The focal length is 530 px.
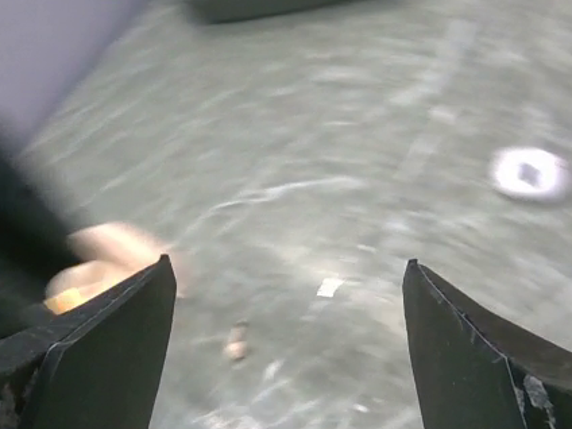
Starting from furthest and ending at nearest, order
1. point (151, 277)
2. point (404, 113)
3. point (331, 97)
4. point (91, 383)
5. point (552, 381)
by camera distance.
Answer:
point (331, 97) > point (404, 113) > point (151, 277) > point (91, 383) > point (552, 381)

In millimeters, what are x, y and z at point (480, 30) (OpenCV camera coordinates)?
(205, -194, 547)

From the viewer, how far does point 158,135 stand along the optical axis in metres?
0.65

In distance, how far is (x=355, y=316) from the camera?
1.534ft

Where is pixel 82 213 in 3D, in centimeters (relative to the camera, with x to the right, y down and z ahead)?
(-24.3, -0.1, 64.3)

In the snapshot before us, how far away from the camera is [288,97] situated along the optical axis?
603 millimetres

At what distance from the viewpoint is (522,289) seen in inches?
16.76

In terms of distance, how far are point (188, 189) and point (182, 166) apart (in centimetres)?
3.3

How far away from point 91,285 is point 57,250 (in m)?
0.03

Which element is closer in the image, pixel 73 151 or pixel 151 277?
pixel 151 277

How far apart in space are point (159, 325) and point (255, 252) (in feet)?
1.31

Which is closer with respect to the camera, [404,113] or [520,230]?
[520,230]

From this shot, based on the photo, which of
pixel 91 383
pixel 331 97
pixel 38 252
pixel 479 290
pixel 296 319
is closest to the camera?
pixel 91 383

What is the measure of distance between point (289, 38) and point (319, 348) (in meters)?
0.38

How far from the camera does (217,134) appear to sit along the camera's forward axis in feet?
2.03

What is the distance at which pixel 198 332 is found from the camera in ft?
1.70

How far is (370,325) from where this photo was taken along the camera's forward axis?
459 mm

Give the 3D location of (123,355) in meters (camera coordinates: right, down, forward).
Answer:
(-0.033, 0.029, 0.109)

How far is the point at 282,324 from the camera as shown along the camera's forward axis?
1.607 feet

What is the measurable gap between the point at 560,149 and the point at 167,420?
432 mm

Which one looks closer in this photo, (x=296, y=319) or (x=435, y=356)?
(x=435, y=356)

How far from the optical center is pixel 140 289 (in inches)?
4.77

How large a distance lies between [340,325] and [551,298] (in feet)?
0.57
